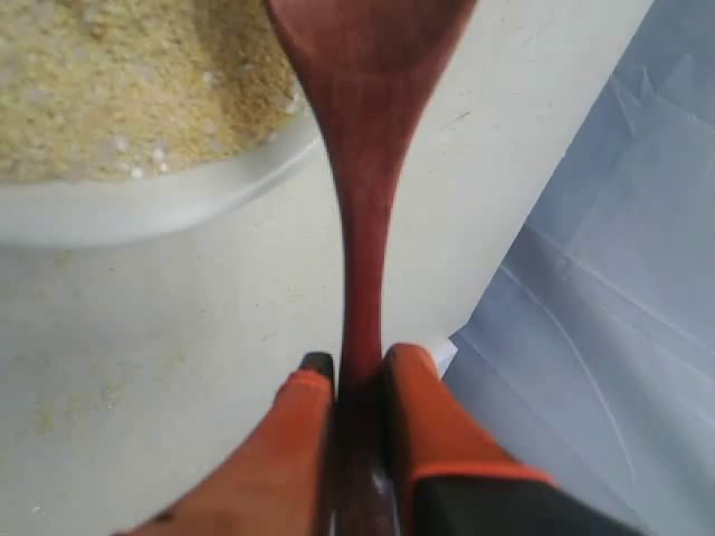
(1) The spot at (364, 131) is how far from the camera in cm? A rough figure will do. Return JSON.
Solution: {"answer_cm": 10}
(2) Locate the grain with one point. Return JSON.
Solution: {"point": [124, 77]}
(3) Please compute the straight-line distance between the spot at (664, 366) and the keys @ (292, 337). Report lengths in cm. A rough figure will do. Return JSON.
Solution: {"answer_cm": null}
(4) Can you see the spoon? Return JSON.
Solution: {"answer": true}
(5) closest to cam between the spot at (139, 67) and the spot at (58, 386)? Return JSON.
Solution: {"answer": "spot at (139, 67)"}
